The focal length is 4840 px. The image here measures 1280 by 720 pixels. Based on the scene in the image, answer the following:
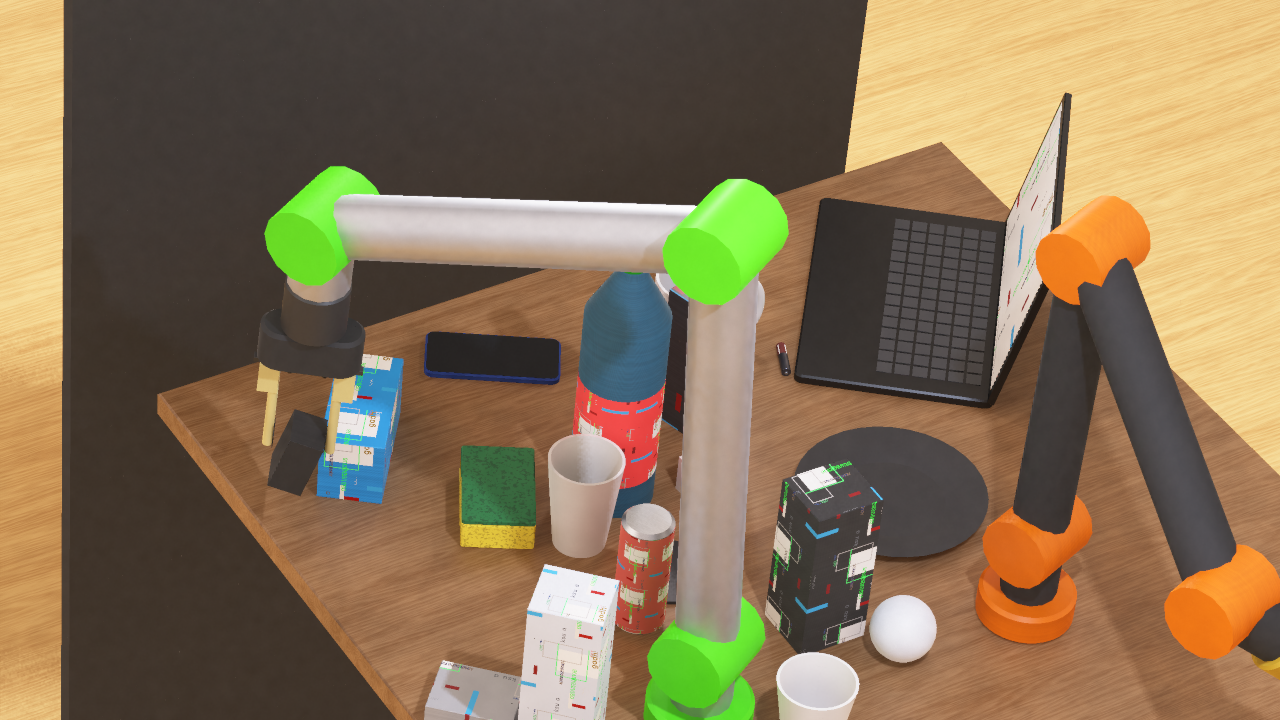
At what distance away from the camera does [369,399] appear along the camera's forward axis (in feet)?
16.09

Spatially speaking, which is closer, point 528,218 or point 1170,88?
point 528,218

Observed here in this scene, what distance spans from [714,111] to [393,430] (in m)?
0.73

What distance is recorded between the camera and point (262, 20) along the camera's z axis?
501.8cm

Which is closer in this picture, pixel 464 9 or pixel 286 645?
pixel 464 9

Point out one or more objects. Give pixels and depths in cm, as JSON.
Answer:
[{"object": "laptop", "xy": [929, 291], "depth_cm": 520.8}, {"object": "block", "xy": [297, 452], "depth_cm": 475.0}]

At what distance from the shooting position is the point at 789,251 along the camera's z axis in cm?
526.2

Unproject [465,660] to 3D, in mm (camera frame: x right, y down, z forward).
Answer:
(-171, 294, 4731)

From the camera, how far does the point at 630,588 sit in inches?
186.51

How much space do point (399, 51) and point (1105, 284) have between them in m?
0.98

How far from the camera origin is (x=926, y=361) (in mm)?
5117

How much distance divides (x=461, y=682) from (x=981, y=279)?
878 mm

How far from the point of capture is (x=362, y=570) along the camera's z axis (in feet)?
15.81

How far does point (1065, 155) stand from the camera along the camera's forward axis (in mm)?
5109

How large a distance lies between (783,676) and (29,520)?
179.7 cm

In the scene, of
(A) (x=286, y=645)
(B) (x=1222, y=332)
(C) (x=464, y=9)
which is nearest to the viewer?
(C) (x=464, y=9)

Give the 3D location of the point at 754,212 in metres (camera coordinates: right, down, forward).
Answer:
(0.102, -0.131, 4.307)

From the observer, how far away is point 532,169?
5375mm
